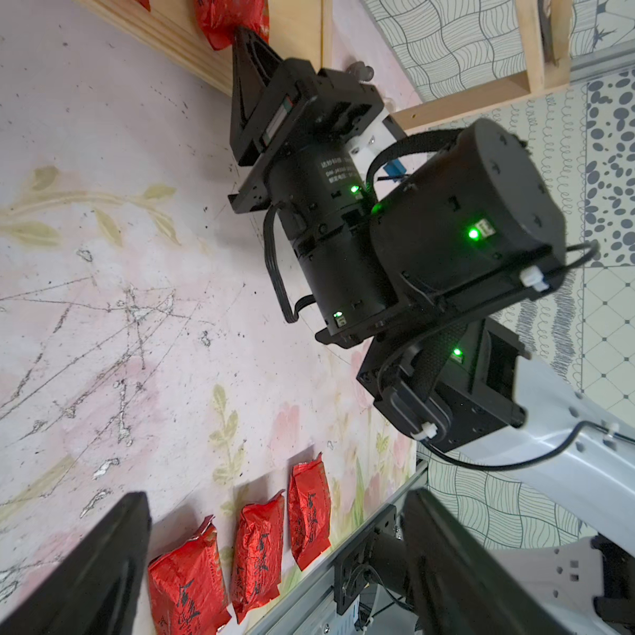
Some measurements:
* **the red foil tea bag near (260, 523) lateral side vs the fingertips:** left
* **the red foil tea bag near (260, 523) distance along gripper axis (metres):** 0.141
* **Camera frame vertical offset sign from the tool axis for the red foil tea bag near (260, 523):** down
